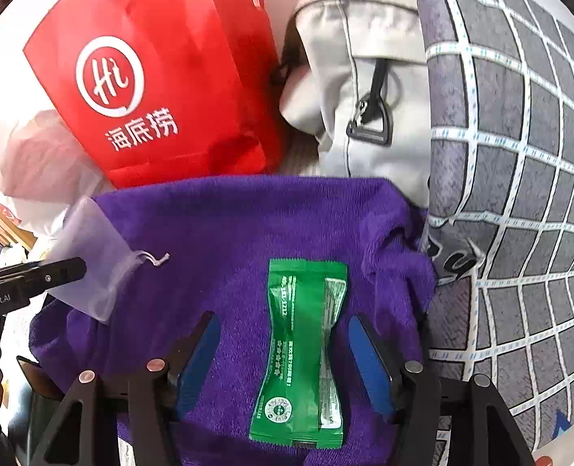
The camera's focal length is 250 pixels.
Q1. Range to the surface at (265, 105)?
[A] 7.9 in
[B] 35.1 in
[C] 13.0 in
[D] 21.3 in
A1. [A]

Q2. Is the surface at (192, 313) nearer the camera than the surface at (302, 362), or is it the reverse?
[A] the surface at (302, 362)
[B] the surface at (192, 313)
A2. [A]

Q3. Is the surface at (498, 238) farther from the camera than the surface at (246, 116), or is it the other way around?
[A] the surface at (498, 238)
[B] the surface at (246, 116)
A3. [B]

